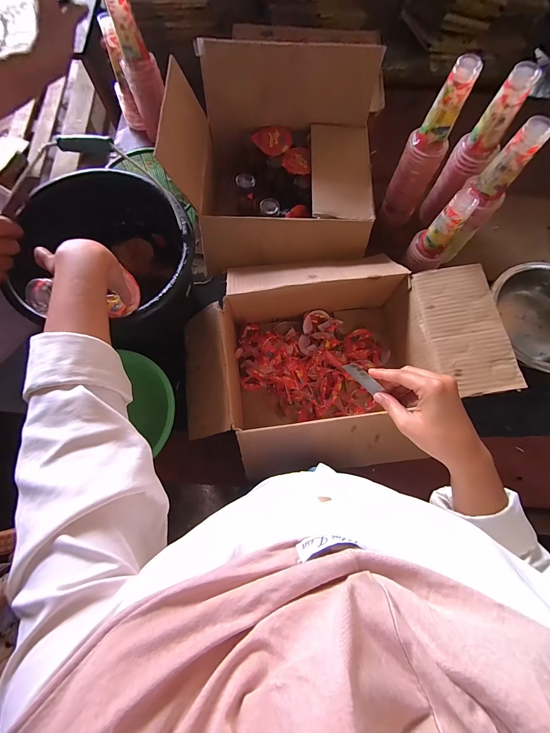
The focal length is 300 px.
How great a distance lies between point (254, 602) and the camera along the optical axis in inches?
6.99

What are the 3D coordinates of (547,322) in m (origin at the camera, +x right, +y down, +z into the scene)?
(0.561, -0.090, 0.610)

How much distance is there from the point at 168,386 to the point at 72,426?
0.982 ft

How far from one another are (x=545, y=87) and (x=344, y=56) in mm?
1238

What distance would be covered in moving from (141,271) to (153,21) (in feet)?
2.414

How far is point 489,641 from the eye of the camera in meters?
0.148

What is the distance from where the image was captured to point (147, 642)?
0.153 metres

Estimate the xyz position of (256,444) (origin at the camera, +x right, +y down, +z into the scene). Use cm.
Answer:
(-2.9, 12.6, 47.9)

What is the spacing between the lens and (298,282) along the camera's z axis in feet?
1.735

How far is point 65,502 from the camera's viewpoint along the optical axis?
0.198m

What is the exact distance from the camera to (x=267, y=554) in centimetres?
20.7

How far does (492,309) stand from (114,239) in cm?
67.9

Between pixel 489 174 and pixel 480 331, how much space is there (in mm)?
260

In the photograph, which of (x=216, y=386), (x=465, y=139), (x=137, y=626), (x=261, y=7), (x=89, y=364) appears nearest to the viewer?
(x=137, y=626)

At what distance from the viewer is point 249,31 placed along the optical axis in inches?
27.10

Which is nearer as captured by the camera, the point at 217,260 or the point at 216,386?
the point at 216,386

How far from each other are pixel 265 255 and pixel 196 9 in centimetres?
68.1

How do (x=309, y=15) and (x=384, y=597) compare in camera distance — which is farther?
(x=309, y=15)

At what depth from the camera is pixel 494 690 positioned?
0.413 feet

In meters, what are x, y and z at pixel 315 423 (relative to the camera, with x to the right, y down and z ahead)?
(0.064, 0.092, 0.473)

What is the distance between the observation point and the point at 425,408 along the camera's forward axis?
0.292 m

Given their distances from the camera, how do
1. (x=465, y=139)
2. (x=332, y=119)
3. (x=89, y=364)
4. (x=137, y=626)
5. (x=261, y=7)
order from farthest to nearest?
(x=261, y=7)
(x=332, y=119)
(x=465, y=139)
(x=89, y=364)
(x=137, y=626)
